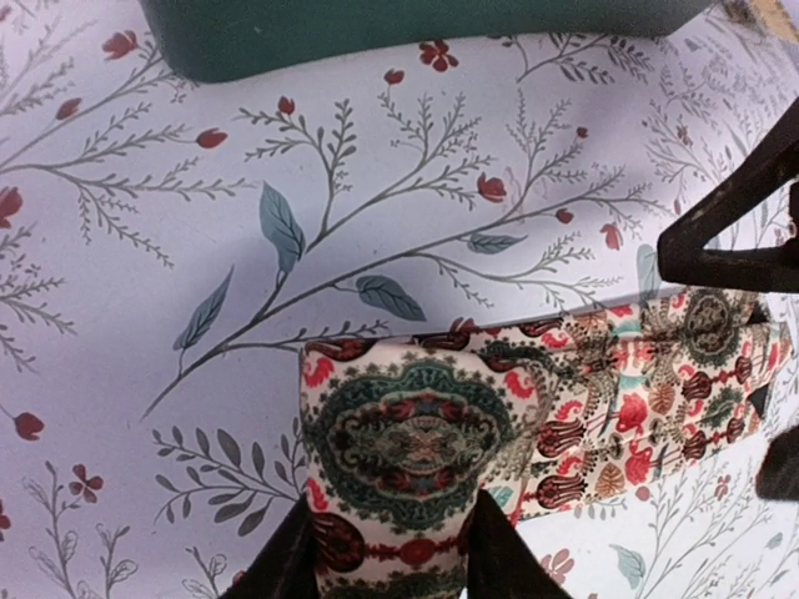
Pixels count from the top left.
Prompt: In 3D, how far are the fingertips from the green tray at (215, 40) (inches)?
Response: 5.4

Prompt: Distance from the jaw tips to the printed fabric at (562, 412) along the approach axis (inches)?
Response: 1.3

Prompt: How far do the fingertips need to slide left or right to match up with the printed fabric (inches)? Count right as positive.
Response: 2.0

